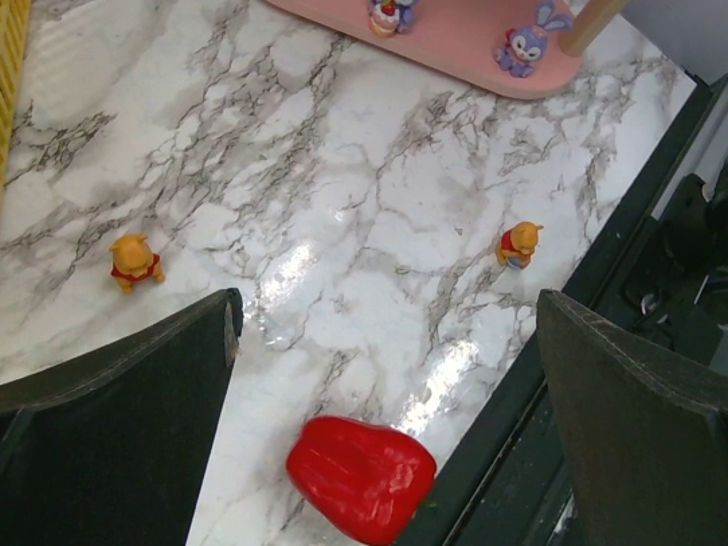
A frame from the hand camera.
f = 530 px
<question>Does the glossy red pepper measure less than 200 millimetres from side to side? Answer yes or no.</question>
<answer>Yes.</answer>
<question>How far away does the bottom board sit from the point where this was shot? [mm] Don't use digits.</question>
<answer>Five hundred twenty-eight millimetres.</answer>
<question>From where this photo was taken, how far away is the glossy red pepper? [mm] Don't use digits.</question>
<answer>Three hundred twenty-three millimetres.</answer>
